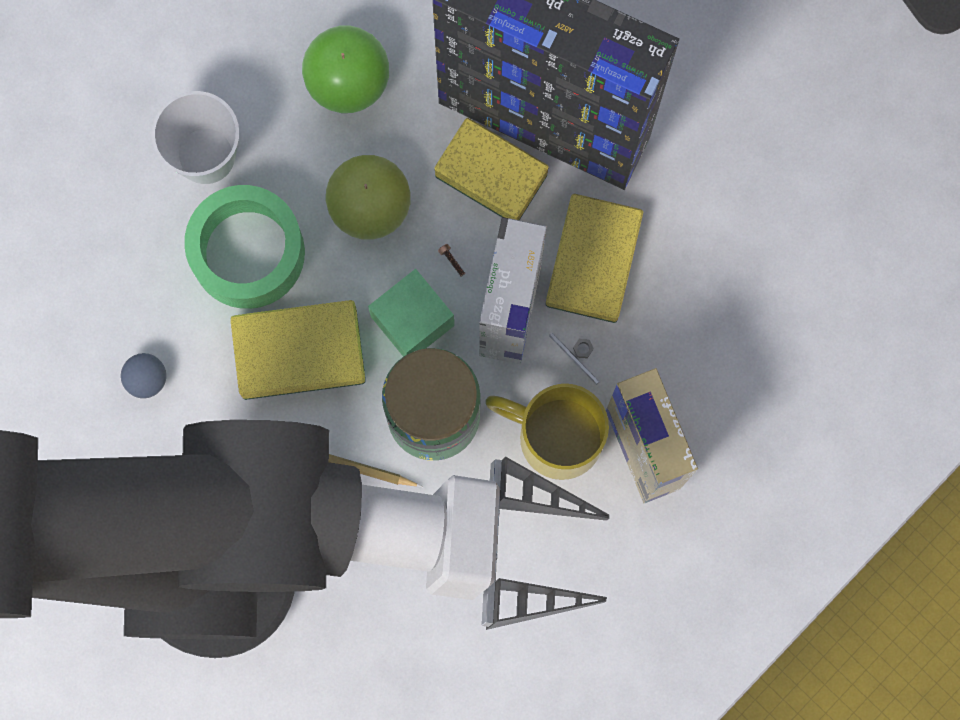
### How far is the cube at (411, 314) from me, looking through this camera? I need it in m. Return JSON.
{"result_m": 1.9}

### Let me know the depth of the box at (511, 290). I need it in m. Return JSON.
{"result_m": 1.8}

### Tell me the distance from the viewpoint to the bolt at (451, 259). I need it in m. Return JSON.
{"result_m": 2.0}

### How far is the spot at pixel (42, 442) from the cube at (411, 314)? I need it in m. Return JSON.
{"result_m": 0.4}

